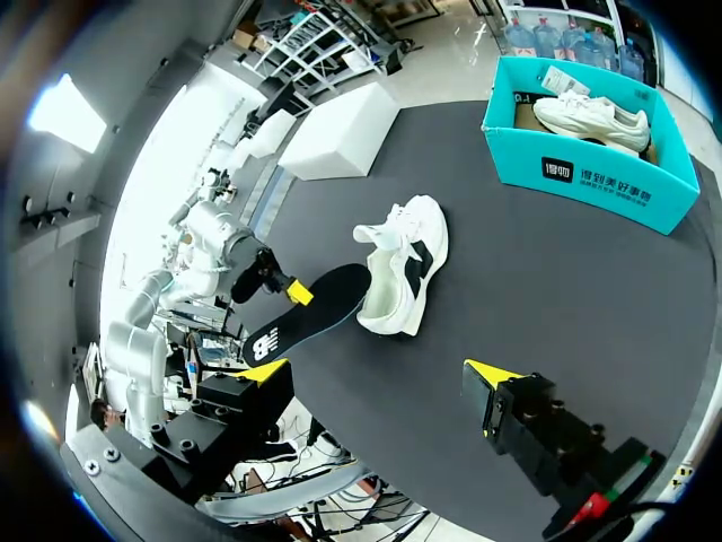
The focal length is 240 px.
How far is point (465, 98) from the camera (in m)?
1.507
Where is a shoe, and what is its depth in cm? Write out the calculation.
Pixel: (412, 239)
Opposite edges: (400, 206), (400, 331)
Apparent size = 331 - 206 = 125 px
Physical size ≈ 23.9 cm
Depth = focal length × physical size / apparent size = 240 × 23.9 / 125 = 45.9 cm
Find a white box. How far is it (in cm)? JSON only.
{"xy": [340, 138], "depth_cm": 55.2}
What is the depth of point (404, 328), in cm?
43.3
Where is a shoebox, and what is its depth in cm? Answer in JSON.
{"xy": [555, 169], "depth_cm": 28.2}
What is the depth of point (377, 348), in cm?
49.1
